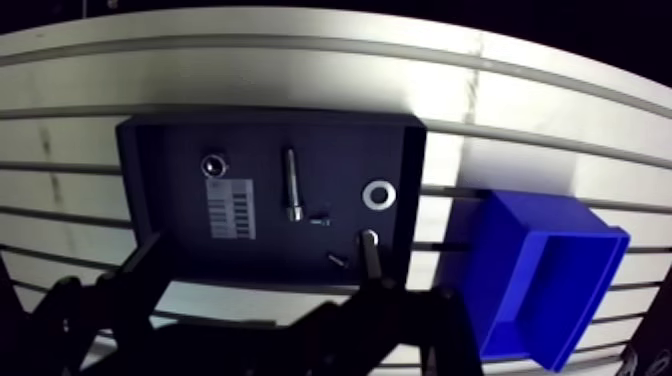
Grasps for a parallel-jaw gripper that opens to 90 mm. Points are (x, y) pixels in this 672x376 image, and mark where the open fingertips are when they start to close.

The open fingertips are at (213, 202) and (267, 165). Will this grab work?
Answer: No

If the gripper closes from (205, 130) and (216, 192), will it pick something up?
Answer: Yes

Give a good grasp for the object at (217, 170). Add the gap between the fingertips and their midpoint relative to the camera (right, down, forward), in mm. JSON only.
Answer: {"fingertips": [[196, 144], [238, 178]], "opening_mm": 40, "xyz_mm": [-82, -26, 264]}

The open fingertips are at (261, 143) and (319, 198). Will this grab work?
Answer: No

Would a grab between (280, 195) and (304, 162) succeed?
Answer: No

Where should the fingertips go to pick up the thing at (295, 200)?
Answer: [[270, 184], [314, 180]]

